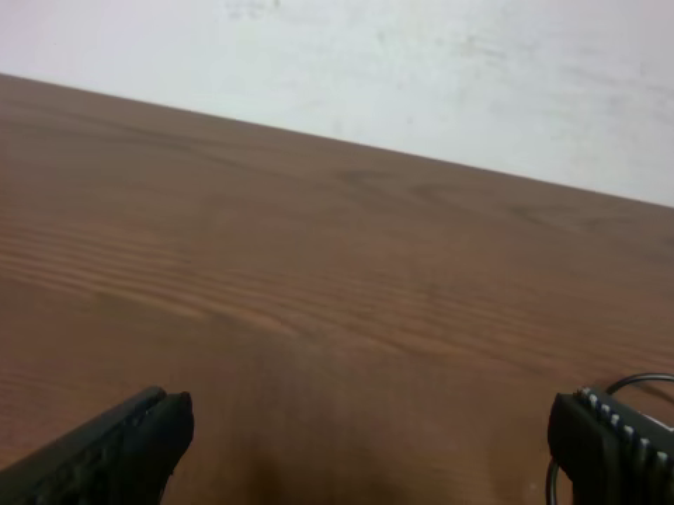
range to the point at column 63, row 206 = 399 mm
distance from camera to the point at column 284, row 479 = 236 mm
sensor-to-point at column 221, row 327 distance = 314 mm
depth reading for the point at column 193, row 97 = 593 mm
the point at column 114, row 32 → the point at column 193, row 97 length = 110 mm
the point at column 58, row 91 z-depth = 594 mm
